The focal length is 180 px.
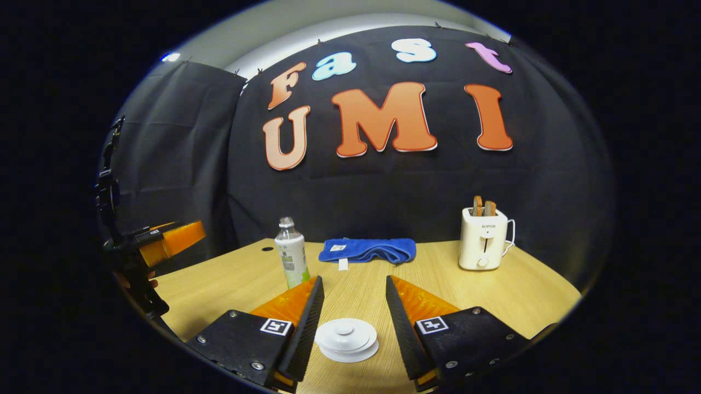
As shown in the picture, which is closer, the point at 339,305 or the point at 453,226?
the point at 339,305

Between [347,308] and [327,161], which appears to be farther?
[327,161]

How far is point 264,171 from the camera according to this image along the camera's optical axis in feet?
2.41

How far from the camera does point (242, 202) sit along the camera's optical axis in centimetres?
81.4

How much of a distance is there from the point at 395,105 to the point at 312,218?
1.861 feet

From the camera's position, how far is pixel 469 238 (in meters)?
0.32

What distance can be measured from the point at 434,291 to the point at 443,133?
494 millimetres

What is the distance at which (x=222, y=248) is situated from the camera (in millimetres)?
749

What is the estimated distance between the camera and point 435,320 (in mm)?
63

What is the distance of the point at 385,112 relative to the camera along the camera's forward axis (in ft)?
1.67

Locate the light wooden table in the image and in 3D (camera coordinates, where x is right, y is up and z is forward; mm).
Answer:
[482,290], at (264, -204, 232)

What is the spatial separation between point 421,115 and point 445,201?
1.053ft

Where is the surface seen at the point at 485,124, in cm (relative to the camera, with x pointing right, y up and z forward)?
(42.5, 27.9, 37.5)

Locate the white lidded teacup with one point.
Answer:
(346, 339)

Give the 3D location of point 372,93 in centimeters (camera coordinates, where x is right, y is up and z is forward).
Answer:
(7.6, 45.0, 51.8)

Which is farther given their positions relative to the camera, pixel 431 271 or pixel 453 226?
pixel 453 226

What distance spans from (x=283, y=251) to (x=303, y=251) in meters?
0.04

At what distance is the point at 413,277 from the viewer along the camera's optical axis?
365 mm

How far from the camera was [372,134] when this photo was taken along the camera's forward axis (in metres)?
0.54
